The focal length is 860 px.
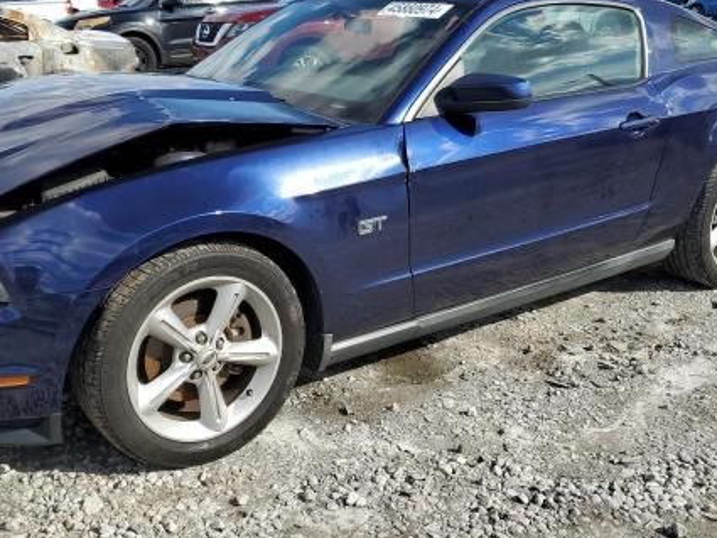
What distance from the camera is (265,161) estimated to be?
9.27ft

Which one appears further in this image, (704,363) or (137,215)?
(704,363)

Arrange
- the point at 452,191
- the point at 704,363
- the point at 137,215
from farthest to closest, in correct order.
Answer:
the point at 704,363 > the point at 452,191 > the point at 137,215

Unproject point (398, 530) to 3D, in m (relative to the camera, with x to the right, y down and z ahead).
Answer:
(0.12, 0.79, 2.61)

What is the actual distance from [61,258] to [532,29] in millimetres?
2194

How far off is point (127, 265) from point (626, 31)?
8.63ft

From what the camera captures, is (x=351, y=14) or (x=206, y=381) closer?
(x=206, y=381)

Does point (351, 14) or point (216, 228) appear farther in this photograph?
point (351, 14)

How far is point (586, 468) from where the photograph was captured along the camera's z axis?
2.97 metres

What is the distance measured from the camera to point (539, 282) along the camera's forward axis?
371 cm

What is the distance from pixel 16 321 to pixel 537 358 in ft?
7.37

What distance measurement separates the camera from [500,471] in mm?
2932

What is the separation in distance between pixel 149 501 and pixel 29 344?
640 millimetres

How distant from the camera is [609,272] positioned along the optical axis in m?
4.01

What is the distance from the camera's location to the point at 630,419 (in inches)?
131

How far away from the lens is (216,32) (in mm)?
10533

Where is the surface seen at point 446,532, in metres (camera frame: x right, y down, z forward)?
(0.26, 0.79, 2.61)

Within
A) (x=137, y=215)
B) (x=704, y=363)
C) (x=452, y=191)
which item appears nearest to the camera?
(x=137, y=215)

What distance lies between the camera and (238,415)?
293 cm

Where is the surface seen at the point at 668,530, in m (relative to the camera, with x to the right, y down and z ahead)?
(0.93, 0.79, 2.64)

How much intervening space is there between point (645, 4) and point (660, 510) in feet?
8.11

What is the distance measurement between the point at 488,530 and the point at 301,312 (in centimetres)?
93

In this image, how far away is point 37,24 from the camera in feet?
28.3
